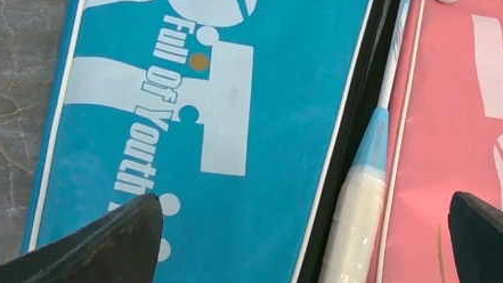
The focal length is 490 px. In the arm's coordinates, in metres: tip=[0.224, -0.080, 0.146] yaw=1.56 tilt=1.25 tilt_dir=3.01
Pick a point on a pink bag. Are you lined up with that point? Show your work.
Pink bag: pixel (494, 129)
Going straight down, the gripper lands at: (231, 256)
Error right in the image ≈ 0.182 m
Error up in the image ≈ 0.095 m
Image right, in the arm's axes = (cos(yaw), sin(yaw)) = (cos(1.56), sin(1.56)) = (0.011, 1.000)
Image up, in the arm's axes = (-sin(yaw), cos(yaw)) = (-1.000, 0.011)
Move = error right × image right + error up × image up = 0.182 × (0.011, 1.000) + 0.095 × (-1.000, 0.011) = (-0.093, 0.183) m
New position = tip + move = (0.224, -0.080) + (-0.093, 0.183) = (0.131, 0.103) m
Length of the move = √((-0.093)² + 0.183²) = 0.205 m
Lined up (within 0.02 m)? 0.205 ≥ 0.02, so no
